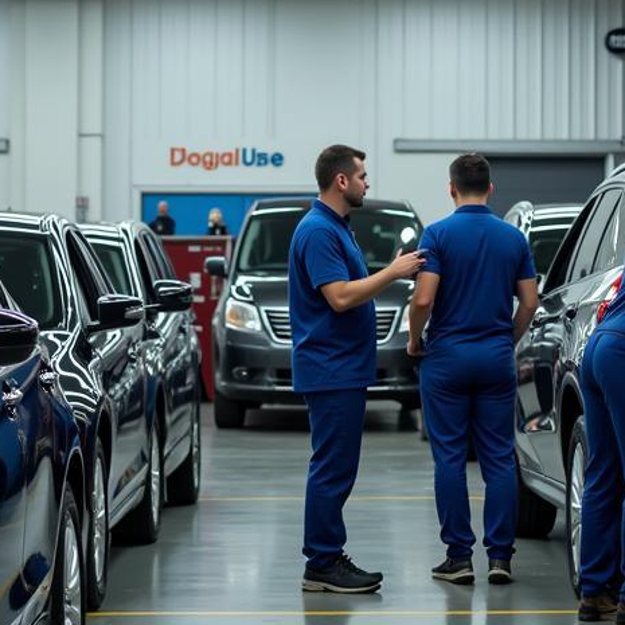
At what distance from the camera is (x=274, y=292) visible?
1650 centimetres

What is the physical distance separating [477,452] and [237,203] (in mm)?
20691

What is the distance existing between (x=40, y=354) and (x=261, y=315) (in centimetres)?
1082

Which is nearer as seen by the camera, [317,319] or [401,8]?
[317,319]

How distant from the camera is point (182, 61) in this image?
28608 millimetres

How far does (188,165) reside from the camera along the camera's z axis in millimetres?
28618

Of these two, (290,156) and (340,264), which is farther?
(290,156)

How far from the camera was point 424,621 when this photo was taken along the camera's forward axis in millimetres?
7508

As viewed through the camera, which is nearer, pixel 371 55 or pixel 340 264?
pixel 340 264

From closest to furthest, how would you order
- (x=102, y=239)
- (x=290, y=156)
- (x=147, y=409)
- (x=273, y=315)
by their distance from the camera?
1. (x=147, y=409)
2. (x=102, y=239)
3. (x=273, y=315)
4. (x=290, y=156)

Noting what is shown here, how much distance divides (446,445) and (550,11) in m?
21.5

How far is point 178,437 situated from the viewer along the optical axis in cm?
1072

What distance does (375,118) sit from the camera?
94.5 ft

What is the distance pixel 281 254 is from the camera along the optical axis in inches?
679

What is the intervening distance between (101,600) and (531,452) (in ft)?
7.48

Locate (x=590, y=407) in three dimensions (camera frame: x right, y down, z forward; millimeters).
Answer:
(1055, 361, 7262)

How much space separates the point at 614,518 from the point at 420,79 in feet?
71.5

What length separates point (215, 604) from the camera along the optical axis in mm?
7938

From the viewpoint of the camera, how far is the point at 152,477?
967cm

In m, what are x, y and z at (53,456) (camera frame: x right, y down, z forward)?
(-0.73, 0.40, 5.37)

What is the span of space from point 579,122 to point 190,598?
70.8 feet

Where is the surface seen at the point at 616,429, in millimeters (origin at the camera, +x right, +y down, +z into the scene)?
(1108, 426, 6990)

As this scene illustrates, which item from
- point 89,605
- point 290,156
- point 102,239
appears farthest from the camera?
point 290,156
